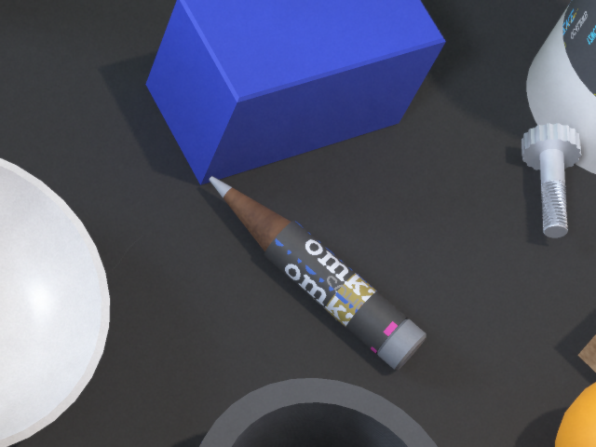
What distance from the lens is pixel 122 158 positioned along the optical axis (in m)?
0.75

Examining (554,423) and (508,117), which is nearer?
(554,423)

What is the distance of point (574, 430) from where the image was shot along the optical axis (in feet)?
2.29

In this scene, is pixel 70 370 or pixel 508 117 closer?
pixel 70 370

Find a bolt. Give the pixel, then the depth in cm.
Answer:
[552,162], 78.6 cm

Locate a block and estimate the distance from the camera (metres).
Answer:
(286,75), 0.716 metres

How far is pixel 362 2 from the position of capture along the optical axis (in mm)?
744

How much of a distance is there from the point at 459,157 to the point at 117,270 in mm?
157

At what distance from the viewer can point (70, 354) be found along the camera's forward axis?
0.68 meters

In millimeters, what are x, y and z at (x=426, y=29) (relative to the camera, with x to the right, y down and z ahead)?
(49, -74, 746)

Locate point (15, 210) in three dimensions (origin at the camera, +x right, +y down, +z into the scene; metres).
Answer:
(-0.102, -0.005, 0.703)

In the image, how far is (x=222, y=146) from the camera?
732 mm

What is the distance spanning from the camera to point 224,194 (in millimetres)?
742

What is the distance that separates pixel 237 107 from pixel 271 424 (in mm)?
118

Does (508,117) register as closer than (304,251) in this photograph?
No

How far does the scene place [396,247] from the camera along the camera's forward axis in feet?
2.51

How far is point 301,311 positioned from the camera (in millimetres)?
737

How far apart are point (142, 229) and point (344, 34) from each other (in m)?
0.11

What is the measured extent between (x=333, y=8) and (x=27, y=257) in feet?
0.49
